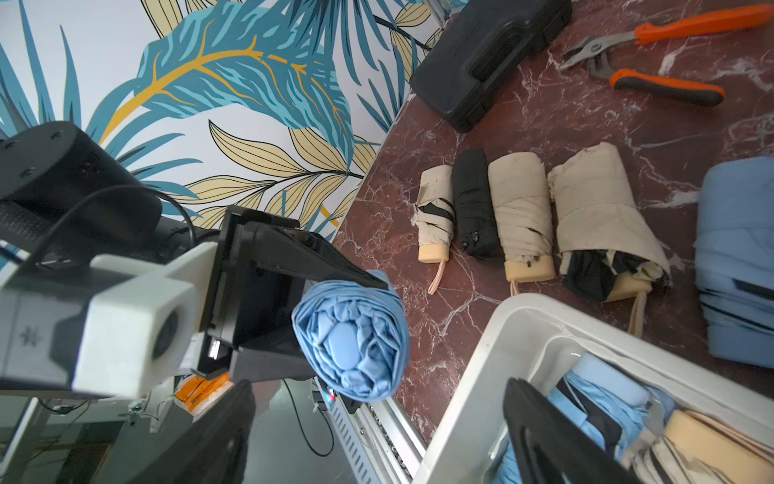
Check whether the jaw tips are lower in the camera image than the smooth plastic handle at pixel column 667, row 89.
yes

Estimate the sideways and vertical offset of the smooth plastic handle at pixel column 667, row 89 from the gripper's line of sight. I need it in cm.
31.8 centimeters right; 9.1 centimeters up

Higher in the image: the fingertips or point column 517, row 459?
the fingertips

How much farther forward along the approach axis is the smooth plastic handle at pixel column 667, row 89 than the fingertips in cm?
27.9 centimeters

